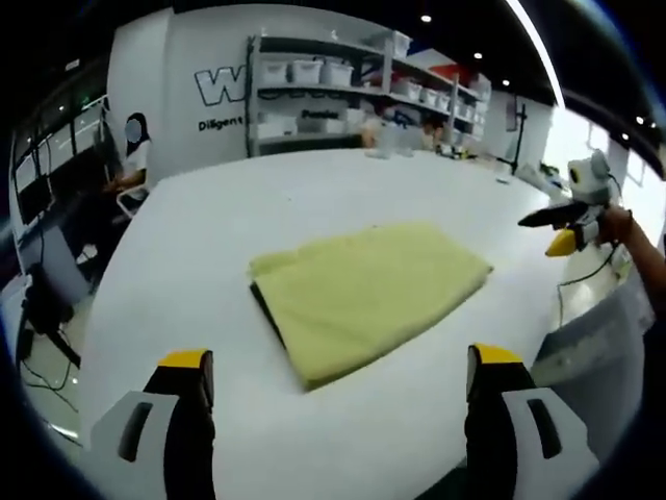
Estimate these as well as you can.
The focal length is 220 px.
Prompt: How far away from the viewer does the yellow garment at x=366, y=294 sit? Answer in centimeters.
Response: ~29.6 cm

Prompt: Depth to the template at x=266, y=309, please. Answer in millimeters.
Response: ~265 mm

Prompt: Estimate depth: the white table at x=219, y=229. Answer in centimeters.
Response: ~41.5 cm

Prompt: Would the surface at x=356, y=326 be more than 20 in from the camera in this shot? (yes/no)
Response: no

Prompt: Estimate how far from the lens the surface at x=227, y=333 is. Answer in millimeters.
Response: ~228 mm

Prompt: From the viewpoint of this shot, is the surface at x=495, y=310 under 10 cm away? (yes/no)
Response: no

